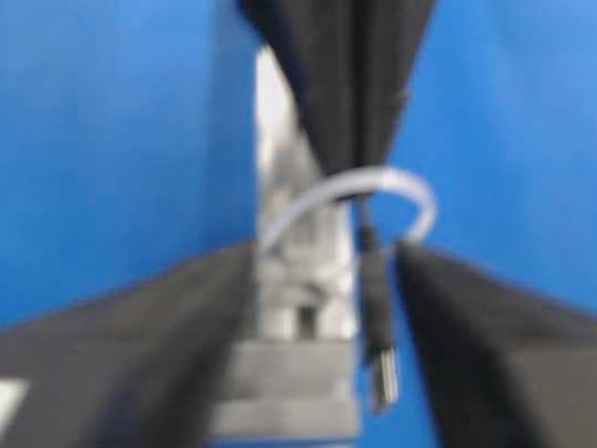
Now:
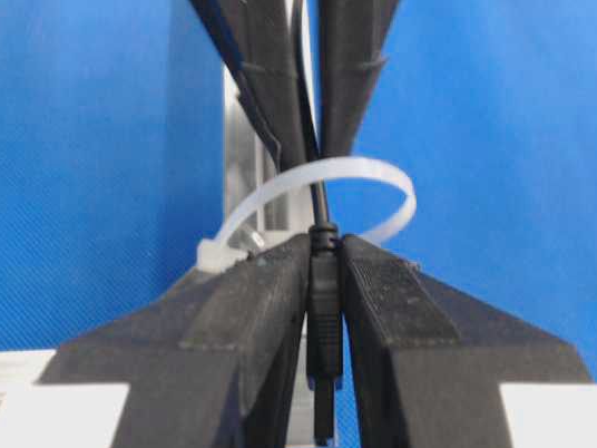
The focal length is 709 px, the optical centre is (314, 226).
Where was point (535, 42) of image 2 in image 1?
[535, 103]
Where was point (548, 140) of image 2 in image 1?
[548, 185]
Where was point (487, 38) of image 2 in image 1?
[493, 99]
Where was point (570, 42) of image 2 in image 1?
[567, 103]
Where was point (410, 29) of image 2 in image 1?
[425, 90]
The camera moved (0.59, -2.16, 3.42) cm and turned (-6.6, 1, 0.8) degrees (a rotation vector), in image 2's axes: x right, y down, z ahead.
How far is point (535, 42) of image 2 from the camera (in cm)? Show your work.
In image 1: (535, 103)
Lens distortion: small
Corrected for the turn = (535, 103) rotated by (6.6, -1, -0.8) degrees = (525, 15)
Disparity in y = 15 - 42 = -27 px
Pixels from centre = 15 - 226 = -211 px
Depth = (focal length * move down - pixels from centre * move ahead) / disparity = (709 * (-2.16) - (-211) * 3.42) / (-27) = (-1531.44 - (-721.62)) / (-27) = -809.82 / (-27) = 30.0 cm
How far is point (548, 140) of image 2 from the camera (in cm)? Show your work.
In image 1: (548, 185)
Lens distortion: small
Corrected for the turn = (548, 185) rotated by (6.6, -1, -0.8) degrees = (536, 99)
Disparity in y = 99 - 140 = -41 px
Pixels from centre = 99 - 226 = -127 px
Depth = (focal length * move down - pixels from centre * move ahead) / disparity = (709 * (-2.16) - (-127) * 3.42) / (-41) = (-1531.44 - (-434.34)) / (-41) = -1097.1 / (-41) = 26.8 cm
